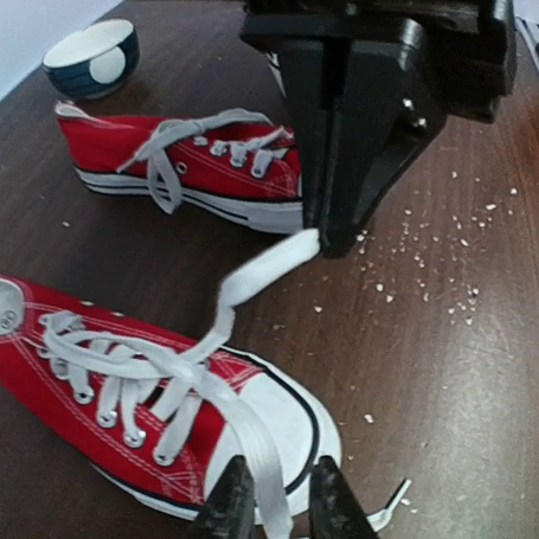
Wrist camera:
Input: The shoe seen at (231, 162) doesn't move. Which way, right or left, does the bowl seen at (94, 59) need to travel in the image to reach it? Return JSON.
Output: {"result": "right"}
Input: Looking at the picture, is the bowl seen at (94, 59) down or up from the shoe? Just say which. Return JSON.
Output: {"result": "up"}
